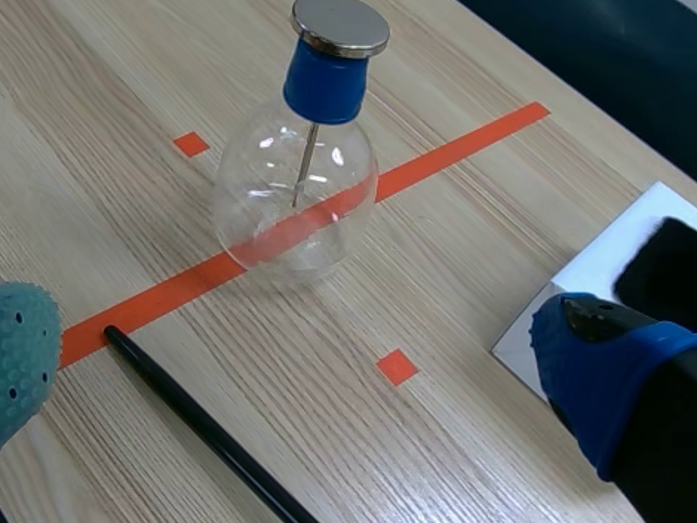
**Which one is closer up, the point at 660,33 or the point at 226,76?**
the point at 226,76

**How much is the distance from the point at 660,33 to the point at 499,156?**
26.1 cm

**Pick the nearer of the point at 171,418 and the point at 499,156.**
the point at 171,418

**How far away from the viewer does the point at 306,461 sit?**
29.9 cm

**how far away is the point at 114,396 from the camera in this shot**
29.5 cm

**What's the distance to the point at 599,48 from the camera position?**
62.0 cm

